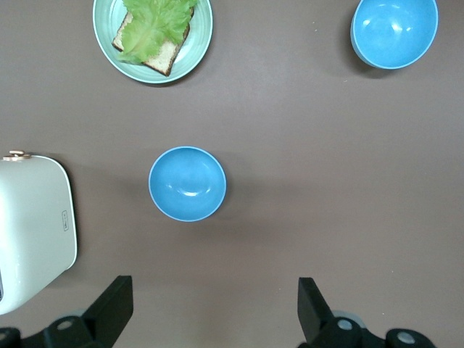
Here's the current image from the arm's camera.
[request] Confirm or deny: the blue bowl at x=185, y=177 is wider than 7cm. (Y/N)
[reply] Y
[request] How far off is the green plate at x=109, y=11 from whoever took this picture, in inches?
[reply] About 19in
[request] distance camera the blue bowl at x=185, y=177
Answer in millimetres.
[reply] About 533mm
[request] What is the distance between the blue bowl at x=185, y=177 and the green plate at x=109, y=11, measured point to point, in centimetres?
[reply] About 32cm
